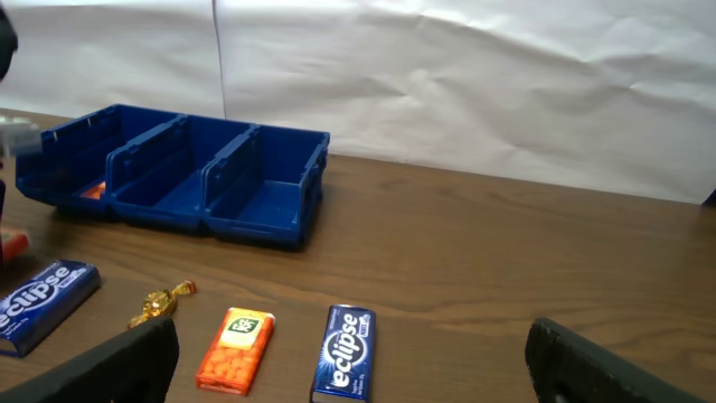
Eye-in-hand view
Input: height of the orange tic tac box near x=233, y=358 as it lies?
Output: 0.017 m
